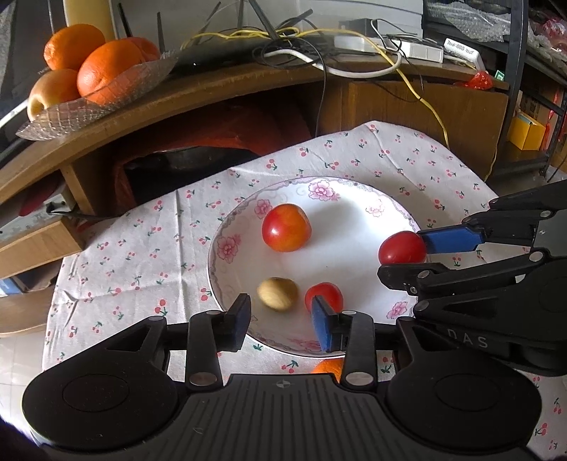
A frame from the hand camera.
What's the camera's distance to pixel column 389, row 372? Report lengths in cm. Round it.

around 17 cm

Roughly how far is pixel column 389, row 372 from pixel column 142, row 173 in the actual scene? Report lengths in cm. Round it.

around 40 cm

If I'm looking through this camera, how far away is pixel column 380, row 254? Report lengths in cm. Round it.

around 18 cm

If you measured from the camera, how much farther would pixel column 208, row 29 be than pixel column 78, row 324? Report lengths in cm. Round it.

around 23 cm

distance camera pixel column 406, row 60
Report lengths in cm. Round it.

around 31 cm

